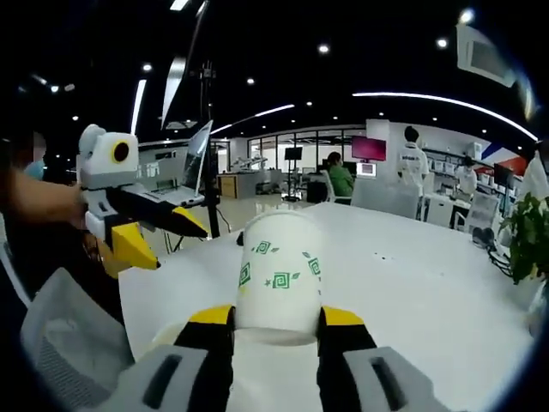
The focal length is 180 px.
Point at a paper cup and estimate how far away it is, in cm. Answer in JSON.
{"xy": [277, 312], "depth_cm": 8.6}
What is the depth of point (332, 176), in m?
2.190
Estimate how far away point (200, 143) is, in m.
0.545
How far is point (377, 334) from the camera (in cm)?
22.3
